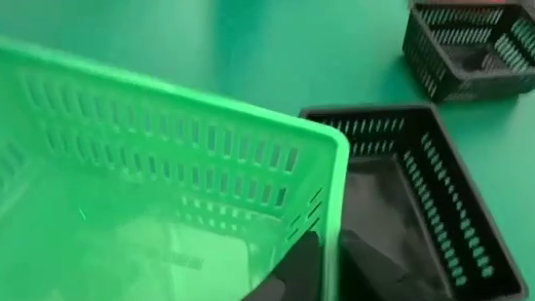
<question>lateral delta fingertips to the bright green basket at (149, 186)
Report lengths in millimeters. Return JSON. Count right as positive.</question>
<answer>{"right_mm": -84}</answer>
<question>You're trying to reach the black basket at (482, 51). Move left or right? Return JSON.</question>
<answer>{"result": "right"}</answer>
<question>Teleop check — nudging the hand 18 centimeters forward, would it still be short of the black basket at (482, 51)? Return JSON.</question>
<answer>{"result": true}</answer>
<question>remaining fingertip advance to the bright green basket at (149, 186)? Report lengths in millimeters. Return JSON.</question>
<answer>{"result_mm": 65}</answer>
